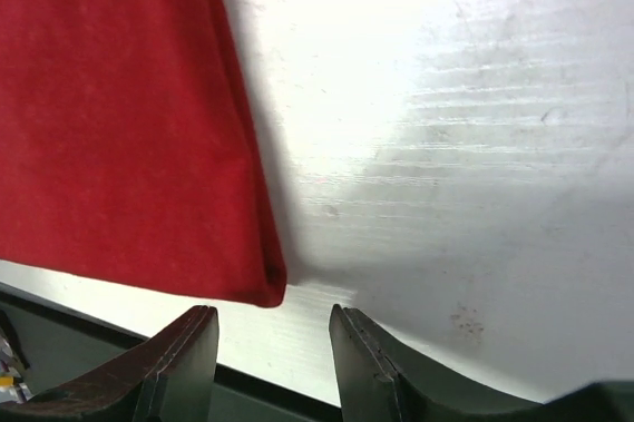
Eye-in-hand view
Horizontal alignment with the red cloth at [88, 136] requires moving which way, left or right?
Left.
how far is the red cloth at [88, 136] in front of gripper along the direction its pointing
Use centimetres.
6.0 cm.
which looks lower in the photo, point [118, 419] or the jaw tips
Point [118, 419].
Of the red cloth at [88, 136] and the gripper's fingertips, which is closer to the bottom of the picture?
The gripper's fingertips.
